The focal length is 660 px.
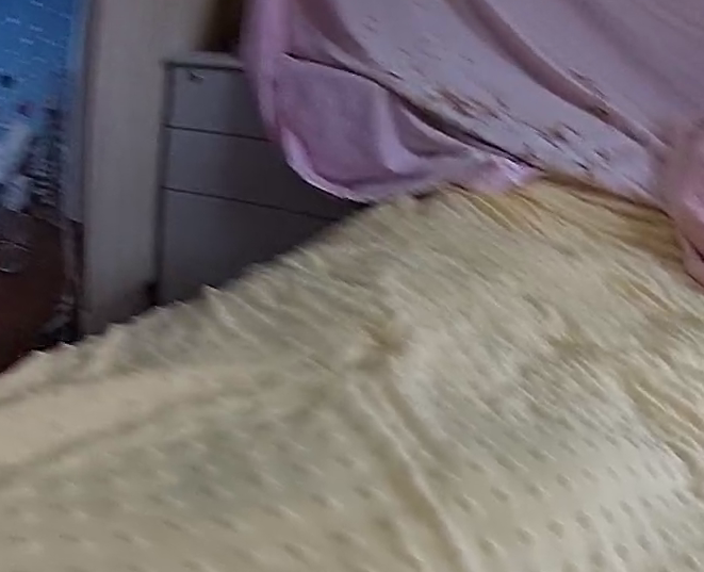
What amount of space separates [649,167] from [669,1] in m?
0.48

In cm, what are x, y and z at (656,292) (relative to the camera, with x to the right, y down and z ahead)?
(38.3, -0.7, 77.1)

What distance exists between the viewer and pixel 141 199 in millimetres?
1259

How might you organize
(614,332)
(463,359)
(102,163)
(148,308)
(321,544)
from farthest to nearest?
(148,308) → (102,163) → (614,332) → (463,359) → (321,544)

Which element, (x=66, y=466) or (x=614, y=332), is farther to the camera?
(x=614, y=332)

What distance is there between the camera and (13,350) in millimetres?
900

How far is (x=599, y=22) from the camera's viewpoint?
1.23 meters

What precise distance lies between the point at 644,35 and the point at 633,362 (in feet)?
3.29

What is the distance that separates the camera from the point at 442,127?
1.09 metres

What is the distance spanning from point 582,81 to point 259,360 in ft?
3.27

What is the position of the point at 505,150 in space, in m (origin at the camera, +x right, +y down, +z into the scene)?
(0.251, -0.232, 1.060)

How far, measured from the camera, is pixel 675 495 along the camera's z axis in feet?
1.17

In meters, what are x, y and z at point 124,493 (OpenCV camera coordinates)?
(-0.100, 0.088, 0.263)

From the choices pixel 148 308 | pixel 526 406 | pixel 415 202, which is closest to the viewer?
pixel 526 406

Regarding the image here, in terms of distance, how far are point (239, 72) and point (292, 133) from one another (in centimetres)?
17.4

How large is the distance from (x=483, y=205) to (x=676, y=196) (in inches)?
13.20

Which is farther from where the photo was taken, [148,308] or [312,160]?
[148,308]

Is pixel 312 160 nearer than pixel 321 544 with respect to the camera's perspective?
No

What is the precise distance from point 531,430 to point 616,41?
44.97 inches

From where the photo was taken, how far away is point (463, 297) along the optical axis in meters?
0.58

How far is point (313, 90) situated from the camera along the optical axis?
1.14 m

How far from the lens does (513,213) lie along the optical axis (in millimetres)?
944

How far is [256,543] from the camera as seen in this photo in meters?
0.25
